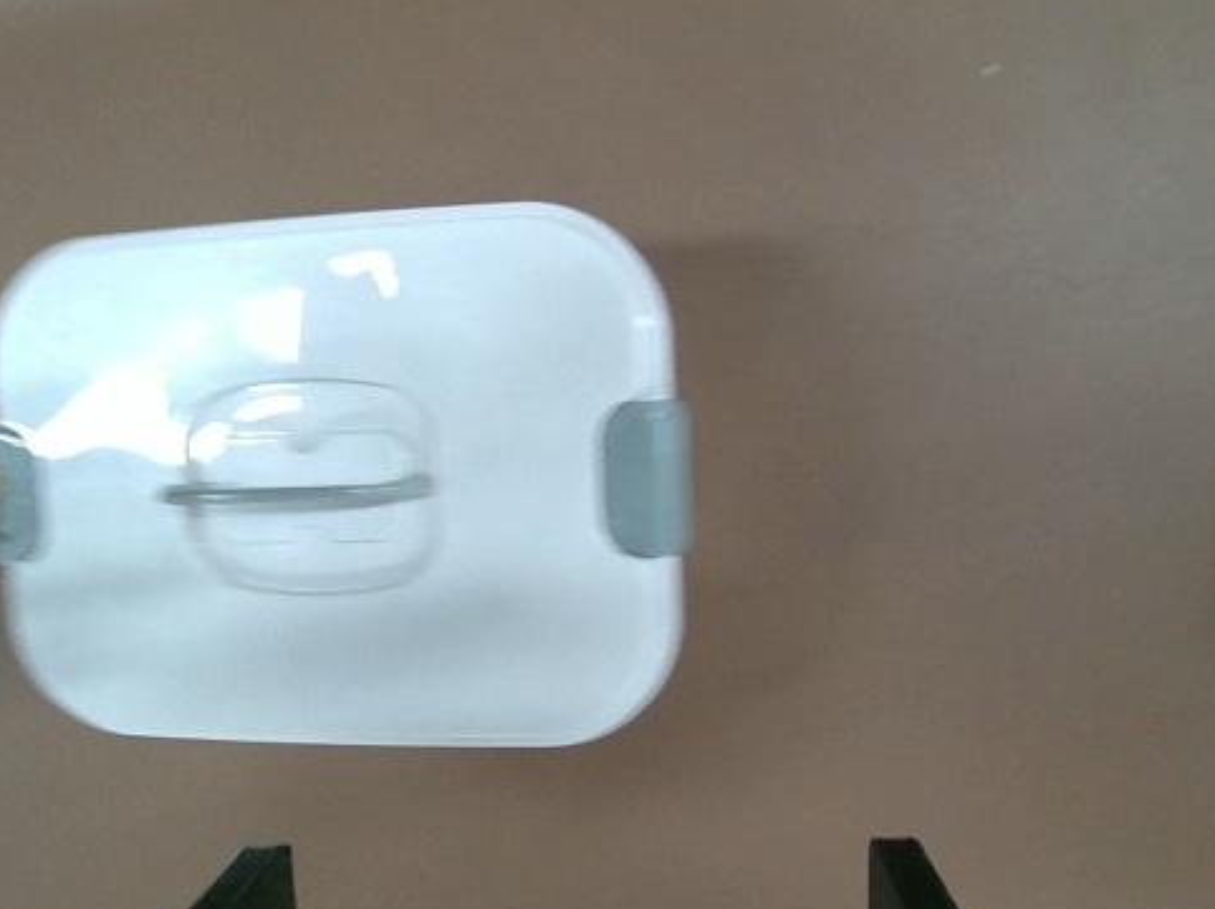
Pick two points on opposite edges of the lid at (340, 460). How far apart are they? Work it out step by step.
True span: about 24.2 cm
Edge pixels: (324, 217), (359, 744)
Apparent span = sqrt((359 - 324)^2 + (744 - 217)^2) = 528 px
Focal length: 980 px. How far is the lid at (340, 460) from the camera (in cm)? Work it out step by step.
Depth = focal length * true span / apparent span = 980 * 24.2 / 528 = 44.9 cm
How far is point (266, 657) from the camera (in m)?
0.46
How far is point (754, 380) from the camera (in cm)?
55.2
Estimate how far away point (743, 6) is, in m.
0.53
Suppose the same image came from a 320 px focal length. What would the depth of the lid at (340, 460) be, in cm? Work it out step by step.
Depth = focal length * true span / apparent span = 320 * 24.2 / 528 = 14.7 cm
